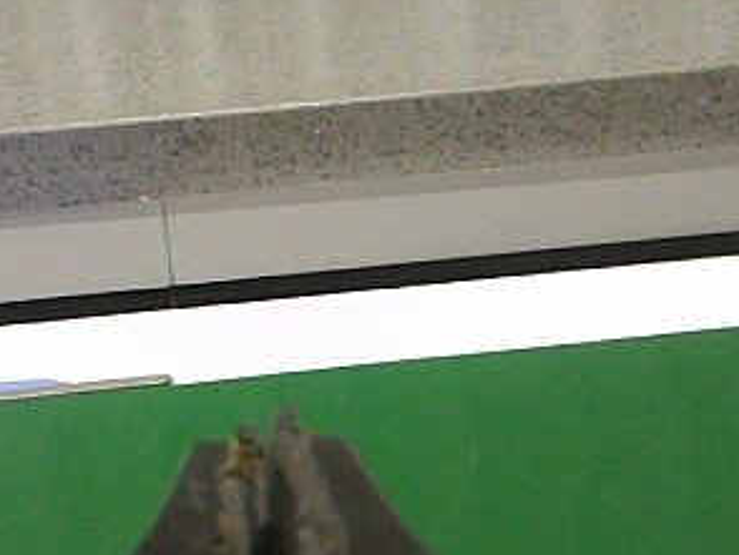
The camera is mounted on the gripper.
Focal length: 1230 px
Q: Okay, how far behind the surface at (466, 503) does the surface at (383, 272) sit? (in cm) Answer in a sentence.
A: That's about 27.4 cm.
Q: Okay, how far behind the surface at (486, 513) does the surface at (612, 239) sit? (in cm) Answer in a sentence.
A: That's about 28.2 cm.
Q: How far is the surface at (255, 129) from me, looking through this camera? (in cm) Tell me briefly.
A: Depth: 54.6 cm.
